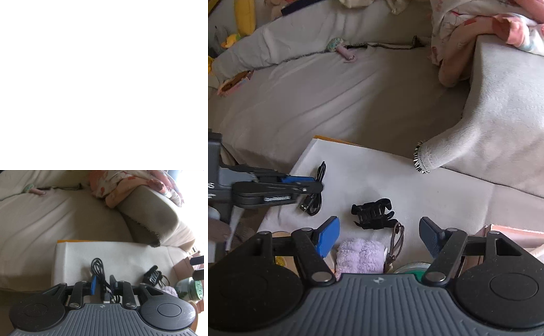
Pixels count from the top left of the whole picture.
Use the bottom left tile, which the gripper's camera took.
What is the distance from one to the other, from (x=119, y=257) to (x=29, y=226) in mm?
319

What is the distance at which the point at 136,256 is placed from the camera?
0.22 m

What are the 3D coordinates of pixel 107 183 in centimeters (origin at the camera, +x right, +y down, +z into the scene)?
(2.5, -35.4, 38.1)

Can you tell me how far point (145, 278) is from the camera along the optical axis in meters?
0.18

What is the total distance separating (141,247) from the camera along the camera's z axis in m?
0.25

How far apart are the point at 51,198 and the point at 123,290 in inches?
20.51

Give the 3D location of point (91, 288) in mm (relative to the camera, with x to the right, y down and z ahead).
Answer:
(-12, 37, 101)

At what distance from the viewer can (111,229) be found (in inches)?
14.09

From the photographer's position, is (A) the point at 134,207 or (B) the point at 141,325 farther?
(A) the point at 134,207

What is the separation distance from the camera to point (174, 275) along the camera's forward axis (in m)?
0.23

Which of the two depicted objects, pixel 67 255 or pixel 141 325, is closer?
pixel 141 325

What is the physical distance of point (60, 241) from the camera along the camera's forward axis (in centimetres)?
19.8

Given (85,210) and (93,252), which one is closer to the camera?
(93,252)

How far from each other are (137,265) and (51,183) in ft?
2.32

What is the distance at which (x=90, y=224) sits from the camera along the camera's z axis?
341mm

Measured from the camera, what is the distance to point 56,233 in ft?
0.91

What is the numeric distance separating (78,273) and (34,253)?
0.575 ft
